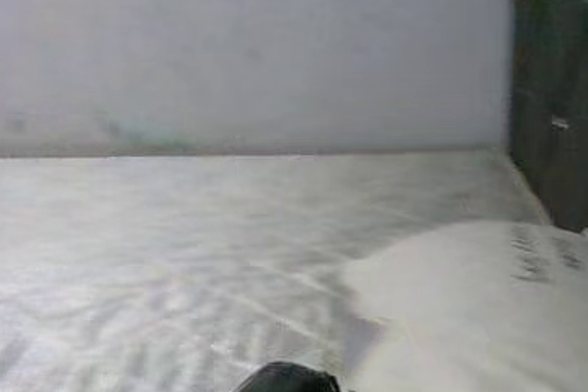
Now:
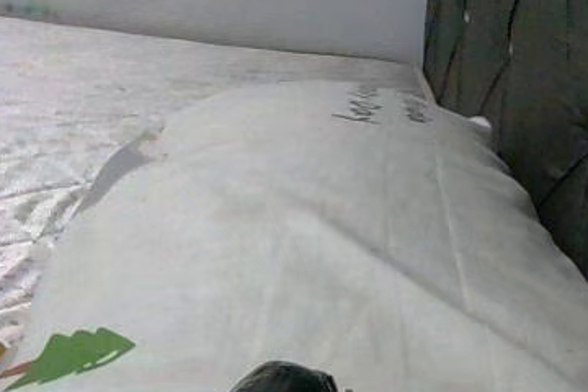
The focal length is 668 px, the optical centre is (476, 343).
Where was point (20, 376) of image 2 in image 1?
out of view
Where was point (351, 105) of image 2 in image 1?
[522, 262]
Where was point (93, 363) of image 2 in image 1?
out of view
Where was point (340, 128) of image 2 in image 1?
[527, 292]
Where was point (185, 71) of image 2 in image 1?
[310, 188]
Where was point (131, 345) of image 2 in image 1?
out of view
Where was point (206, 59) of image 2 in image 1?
[322, 172]
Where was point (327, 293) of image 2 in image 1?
out of view
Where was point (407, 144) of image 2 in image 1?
[583, 300]
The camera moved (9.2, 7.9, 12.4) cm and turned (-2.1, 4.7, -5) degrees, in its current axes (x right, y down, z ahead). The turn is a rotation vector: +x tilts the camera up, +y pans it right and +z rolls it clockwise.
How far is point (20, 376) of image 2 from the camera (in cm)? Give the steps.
Match in image 1: out of view, so can't triangulate
Depth by eye ≈ 26.3 cm
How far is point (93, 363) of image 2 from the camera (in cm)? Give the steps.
Match in image 1: out of view, so can't triangulate
Depth by eye ≈ 26.5 cm
